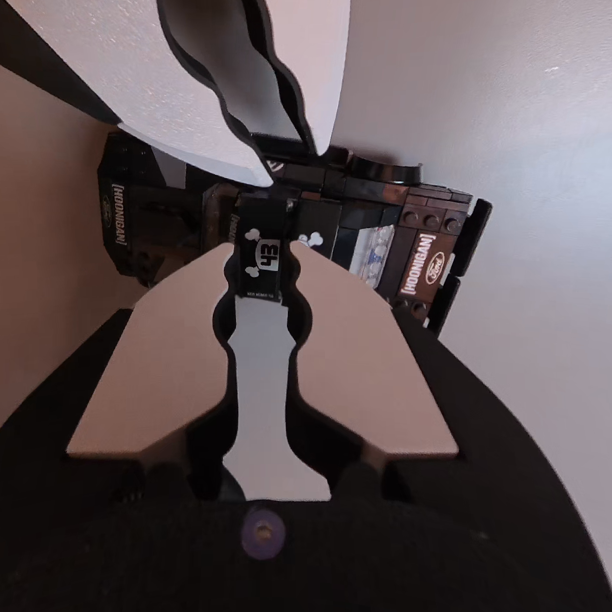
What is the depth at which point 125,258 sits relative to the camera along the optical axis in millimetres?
166

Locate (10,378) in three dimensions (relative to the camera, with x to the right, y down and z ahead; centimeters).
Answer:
(-21.8, 5.3, 25.9)

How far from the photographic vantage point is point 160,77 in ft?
0.272

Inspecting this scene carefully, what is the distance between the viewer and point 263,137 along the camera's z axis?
151mm

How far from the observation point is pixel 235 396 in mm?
76

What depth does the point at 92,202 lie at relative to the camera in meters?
0.183

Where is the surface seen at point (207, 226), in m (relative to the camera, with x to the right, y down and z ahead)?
(-0.042, -0.034, 0.151)

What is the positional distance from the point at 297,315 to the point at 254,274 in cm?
5.2

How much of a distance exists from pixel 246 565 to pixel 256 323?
0.171 m

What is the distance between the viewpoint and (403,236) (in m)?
0.153

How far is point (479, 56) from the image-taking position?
0.144 metres

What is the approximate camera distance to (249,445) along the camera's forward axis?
0.901 ft

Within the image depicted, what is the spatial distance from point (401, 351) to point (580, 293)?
0.505 ft

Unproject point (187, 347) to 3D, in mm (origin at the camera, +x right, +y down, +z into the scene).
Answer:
(-27, 9, 82)

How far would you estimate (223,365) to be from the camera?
0.079 meters

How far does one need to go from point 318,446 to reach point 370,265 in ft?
0.318
